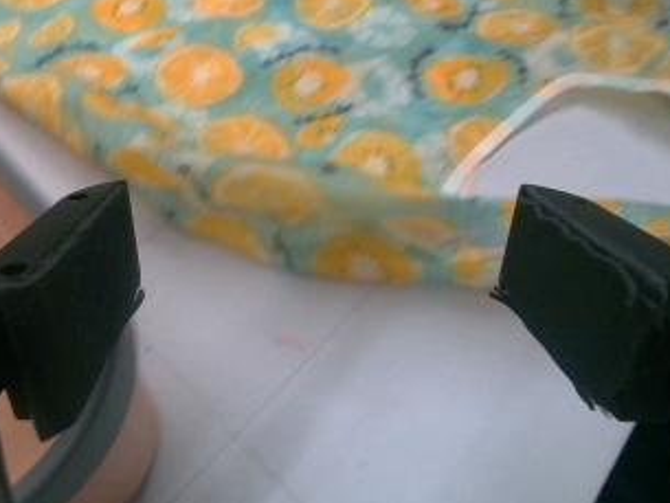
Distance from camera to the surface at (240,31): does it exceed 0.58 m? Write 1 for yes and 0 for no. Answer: 0
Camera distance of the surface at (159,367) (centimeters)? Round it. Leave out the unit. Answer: 18
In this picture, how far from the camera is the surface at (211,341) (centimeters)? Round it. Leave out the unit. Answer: 19
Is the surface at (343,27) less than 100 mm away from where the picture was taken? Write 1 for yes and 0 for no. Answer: 0
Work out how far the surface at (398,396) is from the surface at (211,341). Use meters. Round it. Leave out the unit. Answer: 0.08
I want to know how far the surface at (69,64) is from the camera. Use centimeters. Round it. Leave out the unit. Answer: 26
